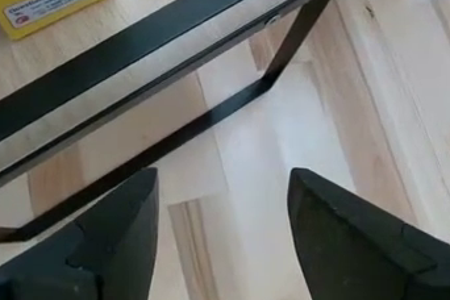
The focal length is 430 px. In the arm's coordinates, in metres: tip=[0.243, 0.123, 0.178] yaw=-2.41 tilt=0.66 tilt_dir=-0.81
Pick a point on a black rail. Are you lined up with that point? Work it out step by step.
Black rail: at (88, 73)
Spot straight below the gripper: (207, 226)
Error right in the picture ≈ -0.039 m
Error up in the picture ≈ 0.033 m
Picture right, in the arm's axes = (cos(yaw), sin(yaw)) = (cos(-2.41), sin(-2.41)) = (-0.744, -0.668)
Picture up, in the arm's axes = (-sin(yaw), cos(yaw)) = (0.668, -0.744)
Move = error right · picture right + error up · picture up = -0.039 · (-0.744, -0.668) + 0.033 · (0.668, -0.744) = (0.051, 0.002) m
Target = tip + move = (0.243, 0.123) + (0.051, 0.002) = (0.294, 0.125) m
Length of the move = √(0.051² + 0.002²) = 0.051 m
Lined up (within 0.02 m)? 0.051 ≥ 0.02, so no
